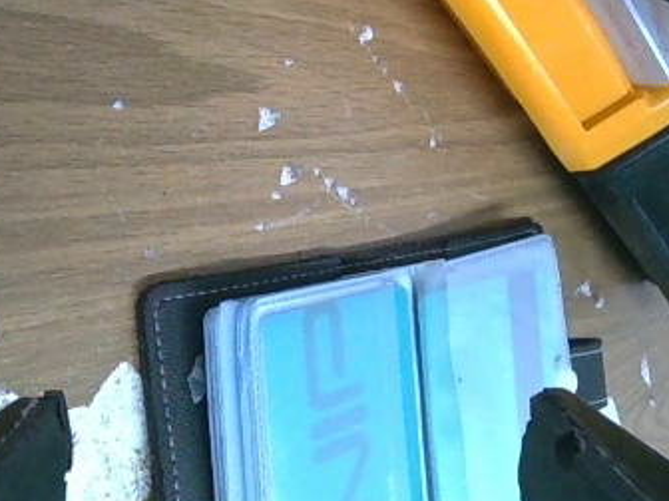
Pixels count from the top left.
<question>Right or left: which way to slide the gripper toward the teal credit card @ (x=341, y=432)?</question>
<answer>Right.</answer>
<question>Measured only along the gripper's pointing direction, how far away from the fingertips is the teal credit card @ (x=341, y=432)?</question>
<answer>~6.7 cm.</answer>
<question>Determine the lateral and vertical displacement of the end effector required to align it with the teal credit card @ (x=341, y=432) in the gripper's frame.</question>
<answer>Right 1.2 cm, down 6.4 cm.</answer>
